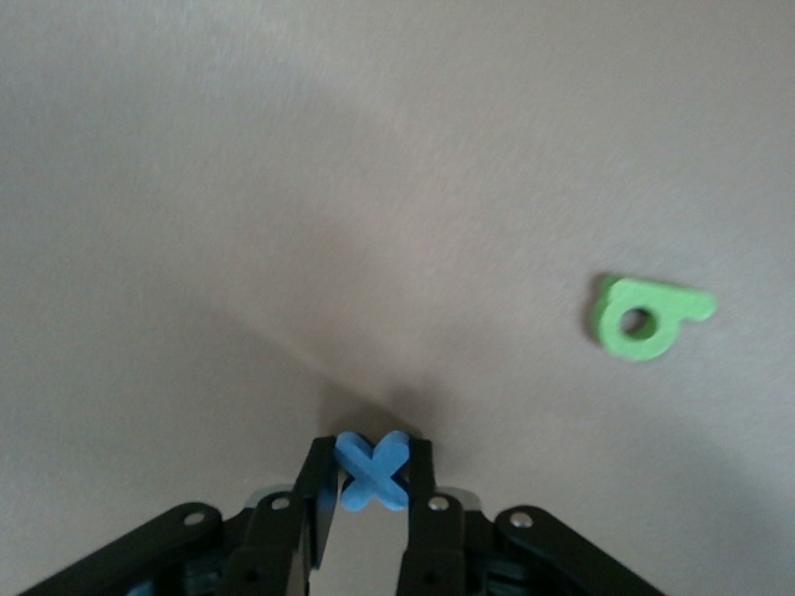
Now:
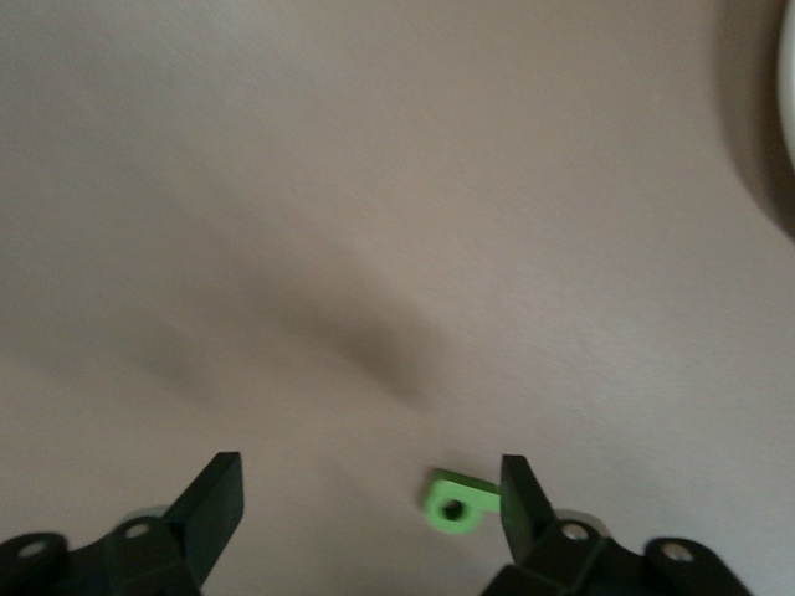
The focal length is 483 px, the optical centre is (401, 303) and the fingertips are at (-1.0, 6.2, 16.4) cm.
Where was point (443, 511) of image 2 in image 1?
[627, 329]
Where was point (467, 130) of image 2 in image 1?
out of view
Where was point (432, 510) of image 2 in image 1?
[613, 332]
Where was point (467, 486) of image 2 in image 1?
[650, 285]
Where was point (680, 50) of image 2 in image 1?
out of view
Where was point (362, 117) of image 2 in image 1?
out of view
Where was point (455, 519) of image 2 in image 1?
[645, 337]
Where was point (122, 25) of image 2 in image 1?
out of view
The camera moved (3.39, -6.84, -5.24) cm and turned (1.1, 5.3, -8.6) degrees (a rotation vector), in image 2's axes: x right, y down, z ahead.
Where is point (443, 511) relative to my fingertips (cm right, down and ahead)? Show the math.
Match in image 1: (627, 329)
Lens distortion: small
With the camera's turn undone = (627, 329) rotated by (-1.1, -5.3, 8.6) degrees = (568, 366)
Disparity in y = 366 - 511 = -145 px
Pixels from centre = 366 - 303 = 63 px
Depth = (focal length * move down - pixels from centre * move ahead) / disparity = (483 * (-6.84) - 63 * (-5.24)) / (-145) = (-3303.72 - (-330.12)) / (-145) = -2973.6 / (-145) = 20.5 cm
Right of the camera = (x - centre x) * depth / focal length = (443 - 401) * 20.5 / 483 = 1.8 cm
Down from the camera = (y - centre y) * depth / focal length = (511 - 303) * 20.5 / 483 = 8.8 cm
Offset = (right, down, depth) - fingertips = (1.8, 8.8, 20.5) - (-1.0, 6.2, 16.4) = (2.8, 2.6, 4.1) cm
Between the fingers? no
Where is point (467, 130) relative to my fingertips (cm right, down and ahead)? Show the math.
Match in image 1: out of view, so can't triangulate
Depth by eye: about 18.5 cm
Right of the camera = (x - centre x) * depth / focal length = (467 - 401) * 18.5 / 483 = 2.5 cm
Down from the camera = (y - centre y) * depth / focal length = (130 - 303) * 18.5 / 483 = -6.6 cm
Offset = (right, down, depth) - fingertips = (2.5, -6.6, 18.5) - (-1.0, 6.2, 16.4) = (3.5, -12.8, 2.1) cm
Between the fingers? no
